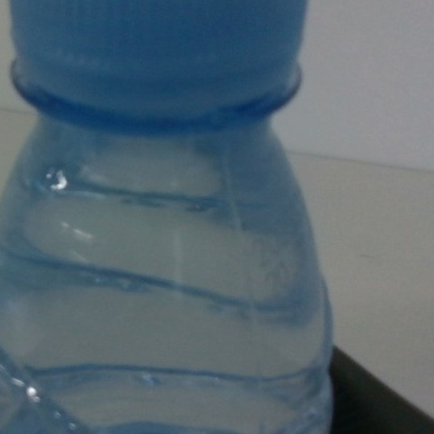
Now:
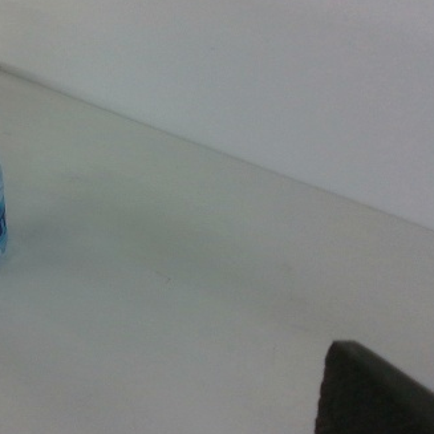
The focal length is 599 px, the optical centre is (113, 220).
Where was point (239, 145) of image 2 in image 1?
out of view
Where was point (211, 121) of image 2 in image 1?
out of view
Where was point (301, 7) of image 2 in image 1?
out of view
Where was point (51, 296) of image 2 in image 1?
out of view
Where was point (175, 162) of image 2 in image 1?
out of view
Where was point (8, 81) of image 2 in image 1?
out of view
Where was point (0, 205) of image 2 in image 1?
out of view
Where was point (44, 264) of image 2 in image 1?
out of view
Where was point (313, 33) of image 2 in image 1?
out of view
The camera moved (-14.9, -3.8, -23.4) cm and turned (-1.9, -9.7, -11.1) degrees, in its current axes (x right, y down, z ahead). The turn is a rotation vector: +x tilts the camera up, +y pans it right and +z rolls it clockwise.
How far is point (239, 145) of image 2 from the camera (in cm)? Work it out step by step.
Same point in image 1: out of view, so can't triangulate
Depth ~ 65.6 cm
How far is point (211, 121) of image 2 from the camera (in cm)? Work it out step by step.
Same point in image 1: out of view, so can't triangulate
Depth ~ 66.1 cm
